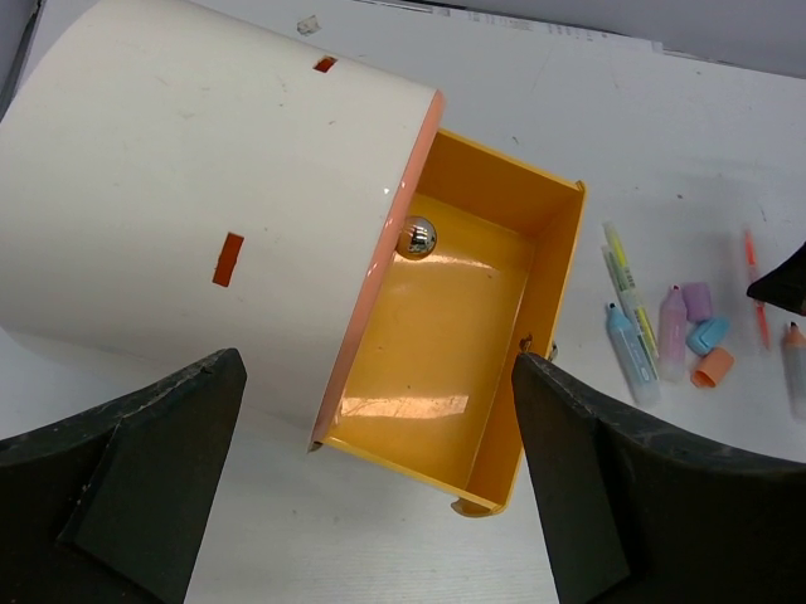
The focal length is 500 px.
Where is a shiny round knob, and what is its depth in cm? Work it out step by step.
Position in the image: (417, 234)
Edge pixels: (411, 258), (425, 219)
Apparent size = √((425 − 411)² + (258 − 219)²) = 41 px
Real size ≈ 2.2 cm
Depth = focal length × real size / apparent size = 500 × 2.2 / 41 = 26.8 cm
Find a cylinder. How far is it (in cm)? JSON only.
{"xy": [188, 189], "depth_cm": 20.3}
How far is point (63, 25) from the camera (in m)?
0.500
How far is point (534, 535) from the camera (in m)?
0.423
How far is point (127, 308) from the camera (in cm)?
21.1
